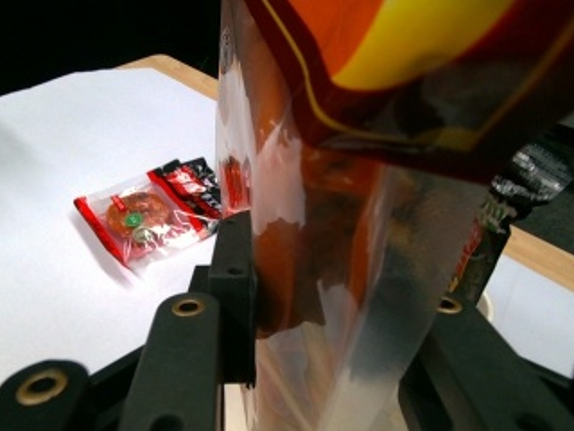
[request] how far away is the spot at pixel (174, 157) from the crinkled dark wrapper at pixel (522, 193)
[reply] Looks like 41.3 cm.
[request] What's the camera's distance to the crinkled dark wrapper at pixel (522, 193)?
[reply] 13.9 cm from the camera.
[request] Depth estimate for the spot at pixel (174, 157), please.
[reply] Approximately 48.1 cm.
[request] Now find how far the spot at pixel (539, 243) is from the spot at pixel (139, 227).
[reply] My estimate is 42.3 cm.
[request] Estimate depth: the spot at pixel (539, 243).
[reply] That's 44.1 cm.
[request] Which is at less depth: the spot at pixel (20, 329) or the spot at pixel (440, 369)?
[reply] I'd say the spot at pixel (440, 369).
